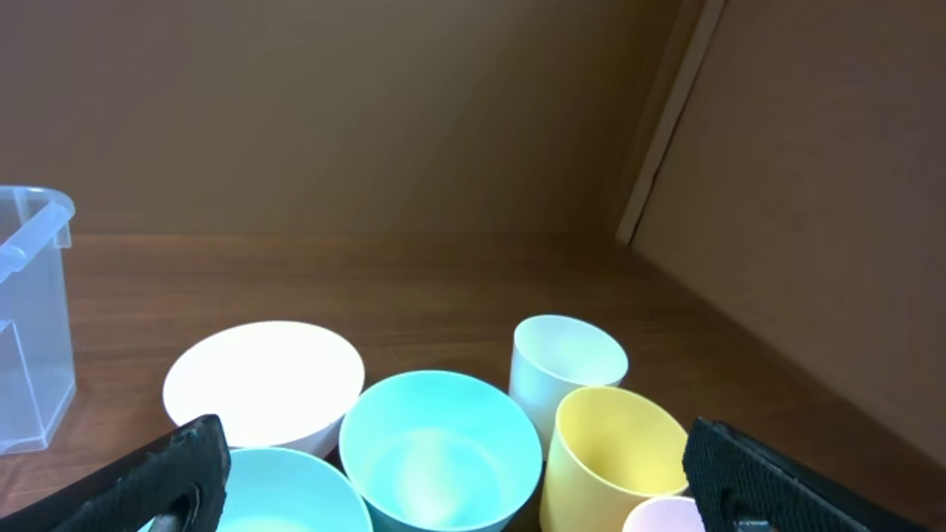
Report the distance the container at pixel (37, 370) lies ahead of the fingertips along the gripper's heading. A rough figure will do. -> ~15 cm
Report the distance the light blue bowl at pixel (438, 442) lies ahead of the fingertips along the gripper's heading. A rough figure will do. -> ~18 cm
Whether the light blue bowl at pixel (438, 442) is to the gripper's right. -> No
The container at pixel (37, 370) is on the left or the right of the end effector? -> Left
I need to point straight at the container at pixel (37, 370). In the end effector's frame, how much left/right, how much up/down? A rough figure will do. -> Left 25 cm; down 10 cm
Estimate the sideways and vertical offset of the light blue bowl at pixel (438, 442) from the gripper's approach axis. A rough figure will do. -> Left 2 cm; down 18 cm
